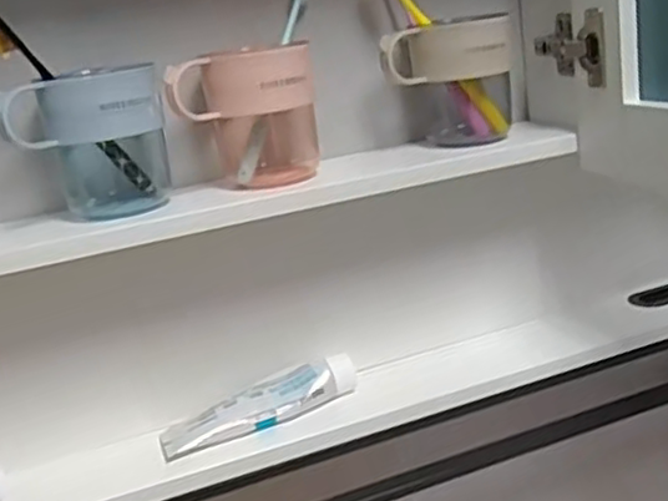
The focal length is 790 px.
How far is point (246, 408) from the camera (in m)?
0.619
